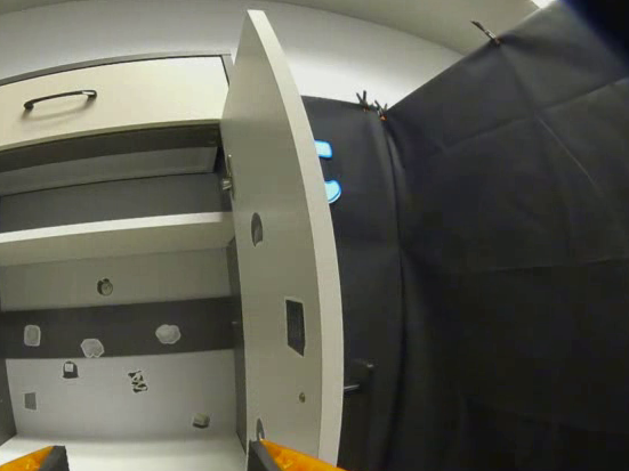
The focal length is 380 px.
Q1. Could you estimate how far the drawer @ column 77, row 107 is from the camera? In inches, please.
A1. about 16.8 in

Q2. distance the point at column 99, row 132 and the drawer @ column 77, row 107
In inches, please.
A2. about 2.5 in

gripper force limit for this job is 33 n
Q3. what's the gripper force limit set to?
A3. the gripper force limit is 33 n.

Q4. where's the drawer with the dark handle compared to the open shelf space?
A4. the drawer is above the open shelf space.

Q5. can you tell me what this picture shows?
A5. a pale cabinet with its door swung open, stickers or patches inside it, a drawer on top, black sheeting hung on the right and orange gripper tips at the bottom edge.

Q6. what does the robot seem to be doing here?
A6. opening or closing a cabinet door

